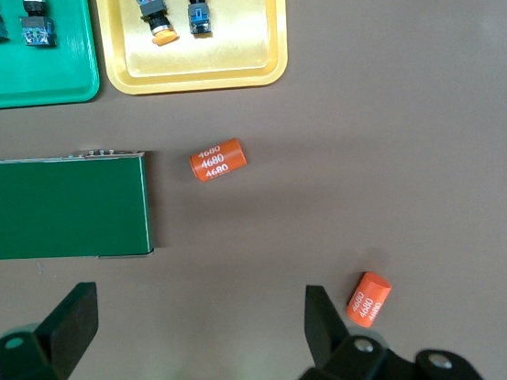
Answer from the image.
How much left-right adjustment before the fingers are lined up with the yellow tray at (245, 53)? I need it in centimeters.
Right by 4.1 centimeters.

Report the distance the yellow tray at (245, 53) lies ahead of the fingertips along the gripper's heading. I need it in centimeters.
About 39.6 centimeters.

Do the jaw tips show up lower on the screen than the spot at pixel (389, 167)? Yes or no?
Yes.

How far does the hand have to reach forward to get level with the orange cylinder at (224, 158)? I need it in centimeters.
About 37.8 centimeters.

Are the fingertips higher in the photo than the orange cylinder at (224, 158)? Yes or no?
No.

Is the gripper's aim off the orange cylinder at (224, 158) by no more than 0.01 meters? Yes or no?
No.

